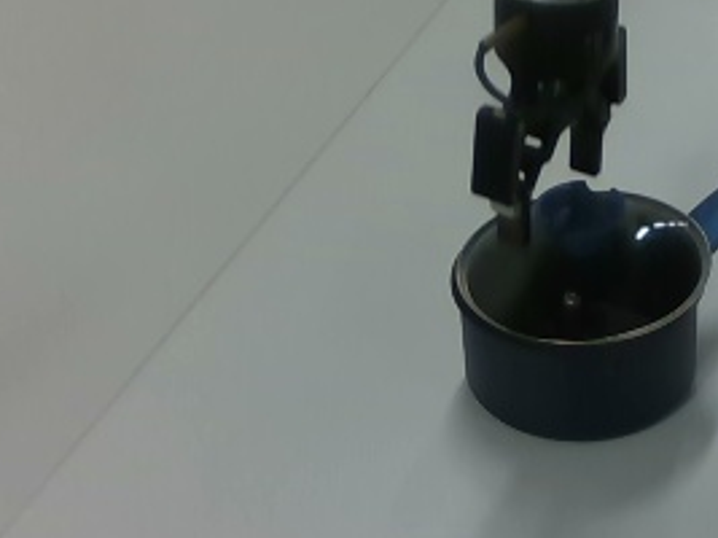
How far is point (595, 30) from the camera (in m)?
0.943
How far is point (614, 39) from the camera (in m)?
0.966
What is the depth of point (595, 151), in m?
1.070
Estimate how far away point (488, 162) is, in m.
0.966
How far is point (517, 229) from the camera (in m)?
1.012
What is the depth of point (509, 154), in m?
0.955
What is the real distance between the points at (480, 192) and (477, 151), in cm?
2.7
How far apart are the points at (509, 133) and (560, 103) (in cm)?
5.1
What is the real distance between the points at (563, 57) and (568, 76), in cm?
1.3
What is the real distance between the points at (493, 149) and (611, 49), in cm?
9.1
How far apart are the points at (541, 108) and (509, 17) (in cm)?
6.1
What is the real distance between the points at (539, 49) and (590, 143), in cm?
13.7
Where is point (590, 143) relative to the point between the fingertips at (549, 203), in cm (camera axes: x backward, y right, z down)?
-1.2, 2.7, -3.9
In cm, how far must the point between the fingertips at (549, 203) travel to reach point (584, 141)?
4.9
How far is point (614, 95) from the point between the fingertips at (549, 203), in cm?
8.1
